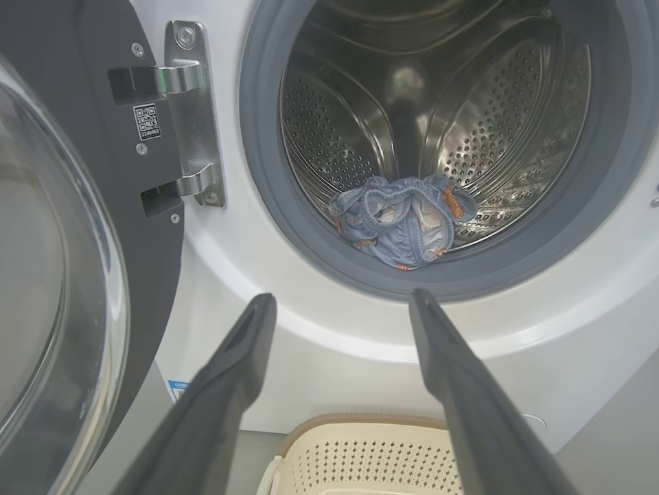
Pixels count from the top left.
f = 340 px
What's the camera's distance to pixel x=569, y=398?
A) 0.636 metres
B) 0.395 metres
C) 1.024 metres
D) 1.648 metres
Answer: B)
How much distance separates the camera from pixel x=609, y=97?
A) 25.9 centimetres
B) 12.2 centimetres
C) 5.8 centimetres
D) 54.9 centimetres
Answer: A)
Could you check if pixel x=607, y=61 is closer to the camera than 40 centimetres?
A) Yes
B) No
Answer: A)
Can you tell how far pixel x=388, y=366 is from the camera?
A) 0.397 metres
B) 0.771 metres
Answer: A)
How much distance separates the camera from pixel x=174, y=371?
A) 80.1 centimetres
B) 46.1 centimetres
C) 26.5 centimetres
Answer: B)
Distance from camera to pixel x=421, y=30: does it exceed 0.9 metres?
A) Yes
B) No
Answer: B)
